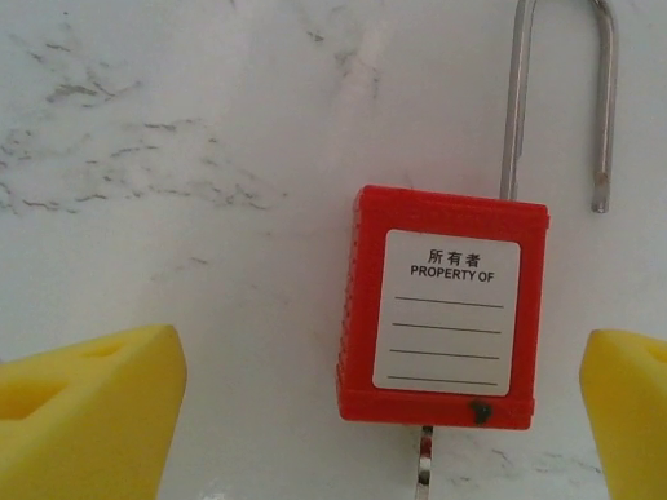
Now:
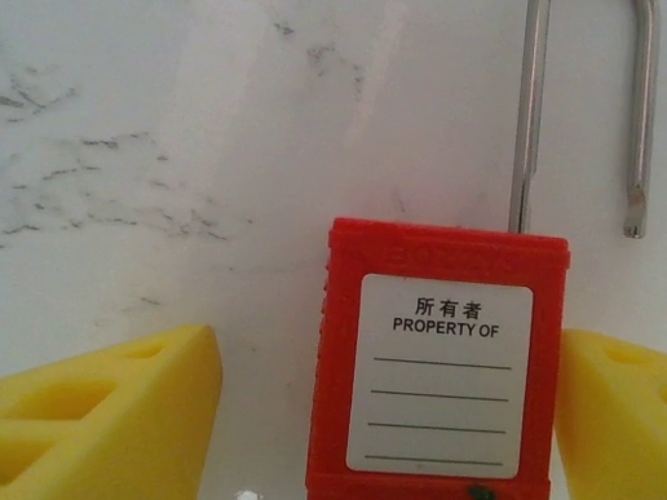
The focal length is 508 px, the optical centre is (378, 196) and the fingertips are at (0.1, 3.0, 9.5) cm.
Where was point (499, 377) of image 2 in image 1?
[494, 314]
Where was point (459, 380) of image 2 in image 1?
[462, 316]
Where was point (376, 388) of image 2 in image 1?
[397, 321]
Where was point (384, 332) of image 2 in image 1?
[403, 276]
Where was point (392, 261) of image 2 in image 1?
[410, 220]
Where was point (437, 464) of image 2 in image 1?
[445, 383]
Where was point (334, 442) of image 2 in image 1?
[363, 365]
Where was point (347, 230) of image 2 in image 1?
[374, 194]
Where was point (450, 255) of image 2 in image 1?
[456, 215]
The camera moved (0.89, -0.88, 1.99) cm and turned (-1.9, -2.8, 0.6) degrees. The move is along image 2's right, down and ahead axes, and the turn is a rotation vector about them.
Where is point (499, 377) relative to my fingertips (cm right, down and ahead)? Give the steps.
Match in image 1: (494, 314)
Lens distortion: small
Without the rotation = (494, 314) rotated by (1.9, 2.8, -0.6) degrees = (521, 296)
Parallax in y = 296 - 377 = -81 px
Pixels from centre = 296 - 196 = 100 px
Depth = (focal length * move down - pixels from centre * move ahead) / parallax = (508 * (-0.88) - 100 * 1.99) / (-81) = (-447.04 - 199) / (-81) = -646.04 / (-81) = 8.0 cm
Right of the camera = (x - centre x) * depth / focal length = (499 - 378) * 8.0 / 508 = 1.9 cm
Down from the camera = (y - centre y) * depth / focal length = (377 - 196) * 8.0 / 508 = 2.9 cm
Offset = (right, down, depth) - fingertips = (1.9, 2.9, 8.0) - (0.1, 3.0, 9.5) = (1.8, -0.1, -1.5) cm
Between the fingers? yes
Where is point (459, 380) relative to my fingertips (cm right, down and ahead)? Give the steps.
Match in image 1: (462, 316)
Lens distortion: small
Without the rotation = (462, 316) rotated by (1.9, 2.8, -0.6) degrees = (488, 298)
Parallax in y = 298 - 380 = -82 px
Pixels from centre = 298 - 196 = 102 px
Depth = (focal length * move down - pixels from centre * move ahead) / parallax = (508 * (-0.88) - 102 * 1.99) / (-82) = (-447.04 - 202.98) / (-82) = -650.02 / (-82) = 7.9 cm
Right of the camera = (x - centre x) * depth / focal length = (459 - 378) * 7.9 / 508 = 1.3 cm
Down from the camera = (y - centre y) * depth / focal length = (380 - 196) * 7.9 / 508 = 2.9 cm
Offset = (right, down, depth) - fingertips = (1.3, 2.9, 7.9) - (0.1, 3.0, 9.5) = (1.2, -0.1, -1.6) cm
Between the fingers? yes
